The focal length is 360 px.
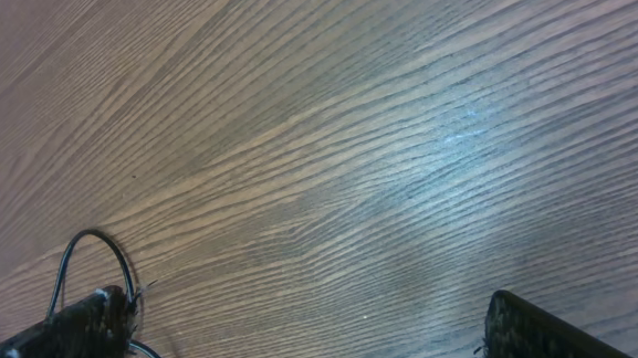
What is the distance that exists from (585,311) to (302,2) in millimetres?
252

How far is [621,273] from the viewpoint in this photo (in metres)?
0.174

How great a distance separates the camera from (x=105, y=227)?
1.084 ft

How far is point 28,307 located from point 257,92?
35.0cm

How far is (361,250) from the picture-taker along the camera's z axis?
9.00 inches

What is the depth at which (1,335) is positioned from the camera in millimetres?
393

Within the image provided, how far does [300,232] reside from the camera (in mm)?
247

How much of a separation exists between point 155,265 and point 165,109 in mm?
133

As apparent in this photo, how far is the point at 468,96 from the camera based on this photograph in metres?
0.206

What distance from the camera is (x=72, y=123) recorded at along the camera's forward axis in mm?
359

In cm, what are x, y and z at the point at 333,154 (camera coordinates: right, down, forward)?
(0.9, -1.7, 24.0)

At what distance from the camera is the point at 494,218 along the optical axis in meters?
0.198

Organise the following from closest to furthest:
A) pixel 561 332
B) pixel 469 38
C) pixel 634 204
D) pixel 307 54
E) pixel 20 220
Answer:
pixel 561 332
pixel 634 204
pixel 469 38
pixel 307 54
pixel 20 220

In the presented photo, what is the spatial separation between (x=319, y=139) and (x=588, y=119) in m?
0.151

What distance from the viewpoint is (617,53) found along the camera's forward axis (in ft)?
0.587

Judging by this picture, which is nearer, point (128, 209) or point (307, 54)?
point (307, 54)

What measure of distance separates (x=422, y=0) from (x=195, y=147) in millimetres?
198

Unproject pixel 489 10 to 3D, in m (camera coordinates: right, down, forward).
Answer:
(0.097, -0.096, 0.204)

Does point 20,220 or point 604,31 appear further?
point 20,220

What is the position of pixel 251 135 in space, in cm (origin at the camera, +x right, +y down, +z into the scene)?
(-5.0, -3.3, 26.7)

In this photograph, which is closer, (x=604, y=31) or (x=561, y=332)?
(x=561, y=332)

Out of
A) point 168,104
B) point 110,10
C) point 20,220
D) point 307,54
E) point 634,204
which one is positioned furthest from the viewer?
point 20,220

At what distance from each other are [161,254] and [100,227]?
8.4 cm
